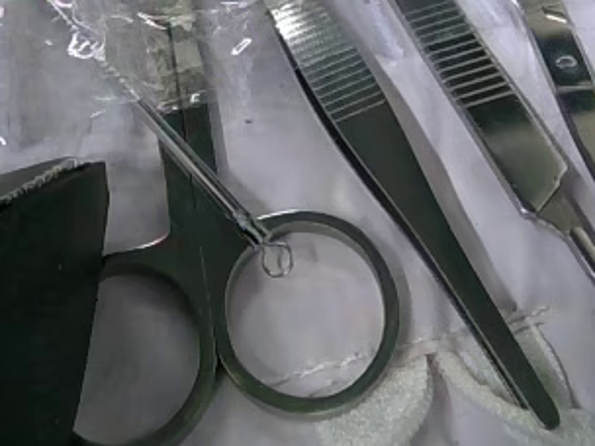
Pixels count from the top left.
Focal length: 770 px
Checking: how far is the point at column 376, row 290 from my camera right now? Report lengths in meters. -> Maybe 0.101 meters.
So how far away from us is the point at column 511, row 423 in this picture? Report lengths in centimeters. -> Around 8.9 centimeters.
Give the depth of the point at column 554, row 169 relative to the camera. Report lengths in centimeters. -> About 10.5 centimeters from the camera.
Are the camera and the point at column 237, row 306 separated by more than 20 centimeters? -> Nope.
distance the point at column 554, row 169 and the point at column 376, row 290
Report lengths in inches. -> Straight line: 1.2 inches.
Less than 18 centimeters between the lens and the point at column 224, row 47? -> Yep.
